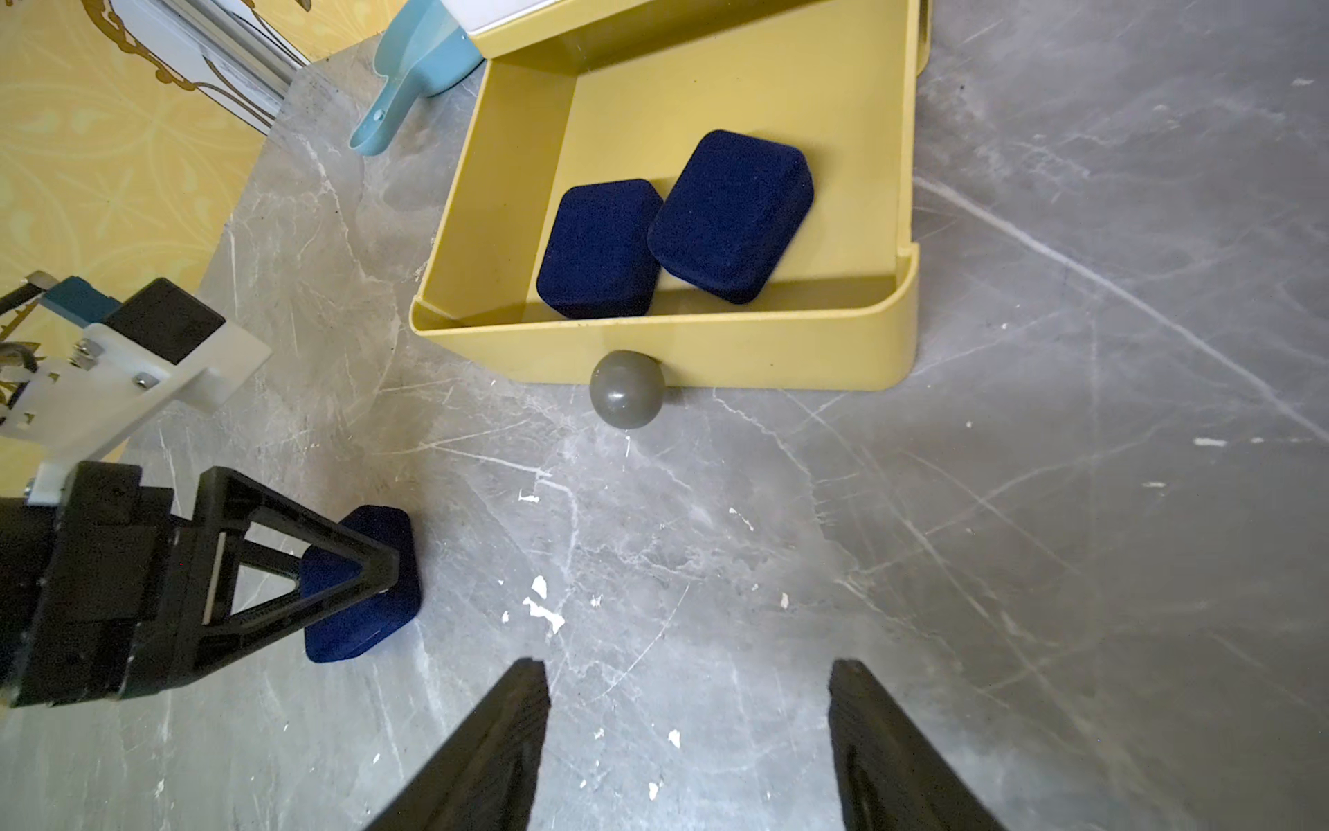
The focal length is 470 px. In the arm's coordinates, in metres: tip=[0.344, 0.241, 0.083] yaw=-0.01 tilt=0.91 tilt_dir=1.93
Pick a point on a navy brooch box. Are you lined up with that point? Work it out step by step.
Navy brooch box: at (352, 637)
Where the gripper would land if lowered vertically: (773, 655)
Offset right in the picture ~ -0.191 m
Offset up in the picture ~ -0.001 m
Picture right, in the arm's axes = (cos(yaw), sin(yaw)) = (cos(-0.01), sin(-0.01)) = (1.000, -0.010)
Picture up, in the arm's axes = (-sin(yaw), cos(yaw)) = (0.010, 1.000)
Move = offset right * picture right + offset up * picture up = -0.191 * (1.000, -0.010) + (-0.001) * (0.010, 1.000) = (-0.191, 0.001) m
Target = tip + move = (0.344, 0.241) + (-0.191, 0.001) = (0.153, 0.242) m
Length of the move = sqrt((-0.191)**2 + 0.001**2) = 0.191 m
Lined up (within 0.02 m)? 0.191 >= 0.02, so no
